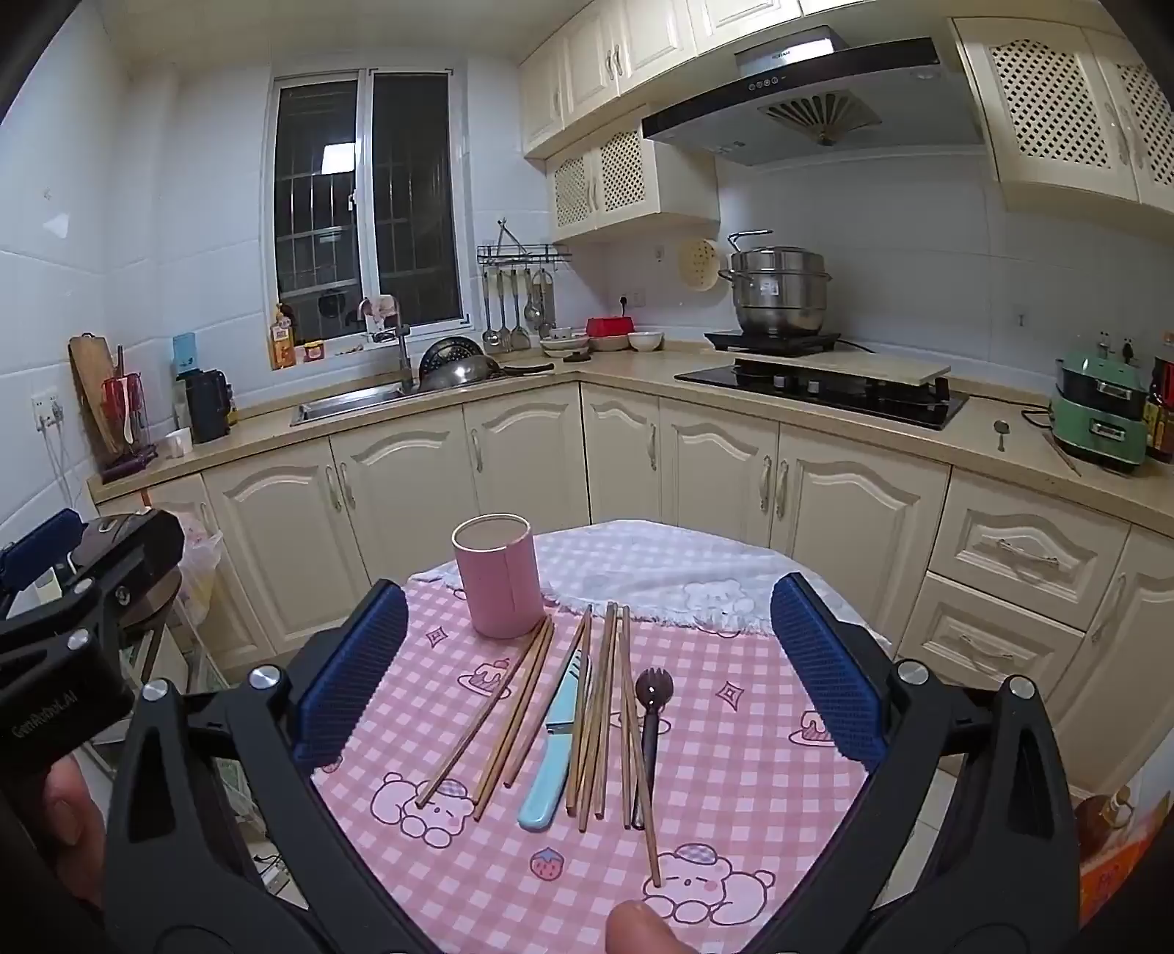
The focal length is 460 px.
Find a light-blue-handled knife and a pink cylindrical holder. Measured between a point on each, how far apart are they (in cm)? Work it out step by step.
Light-blue-handled knife: at (536, 813), depth ≈ 23.8 cm
Pink cylindrical holder: at (507, 577), depth ≈ 41.8 cm
Difference in the image plane ≈ 13.6 cm
Depth difference = 41.8 - 23.8 = 18.0 cm
Total distance = sqrt(difference in the image plane^2 + depth difference^2) = sqrt(13.6^2 + 18.0^2) = 22.6 cm
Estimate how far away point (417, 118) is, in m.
1.544
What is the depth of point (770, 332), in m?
1.148
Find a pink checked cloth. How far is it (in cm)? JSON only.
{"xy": [752, 793], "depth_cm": 24.0}
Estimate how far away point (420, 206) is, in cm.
169.9
